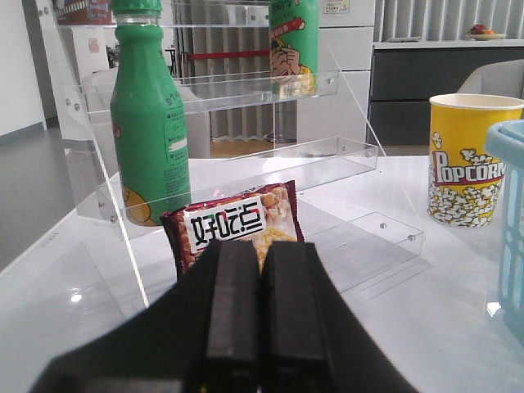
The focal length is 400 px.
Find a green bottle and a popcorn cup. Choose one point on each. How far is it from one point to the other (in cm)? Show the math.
Green bottle: at (148, 118), depth: about 35.2 cm
Popcorn cup: at (467, 176), depth: about 55.1 cm
Difference across the image: about 38.2 cm
Depth difference = 55.1 - 35.2 = 19.9 cm
Straight-line distance = sqrt(difference across the image^2 + depth difference^2) = sqrt(38.2^2 + 19.9^2) = 43.1 cm
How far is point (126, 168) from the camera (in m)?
0.37
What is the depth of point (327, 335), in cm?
7.6
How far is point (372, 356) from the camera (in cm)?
7.2
